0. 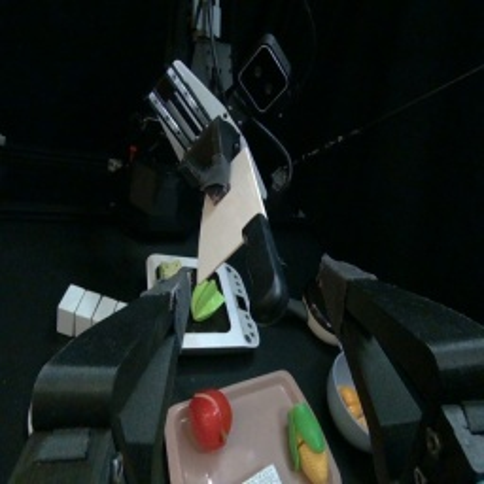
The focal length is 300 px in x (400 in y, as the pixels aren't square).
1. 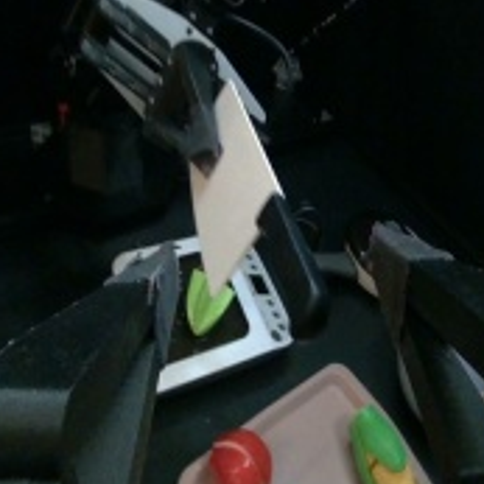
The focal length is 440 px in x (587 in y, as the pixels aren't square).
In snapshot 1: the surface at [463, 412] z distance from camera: 4.3 inches.
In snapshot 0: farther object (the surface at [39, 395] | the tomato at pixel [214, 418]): The tomato at pixel [214, 418].
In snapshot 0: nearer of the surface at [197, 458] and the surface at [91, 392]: The surface at [91, 392].
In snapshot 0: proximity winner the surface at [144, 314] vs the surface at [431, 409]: The surface at [431, 409].
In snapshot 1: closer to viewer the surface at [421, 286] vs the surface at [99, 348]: The surface at [99, 348].
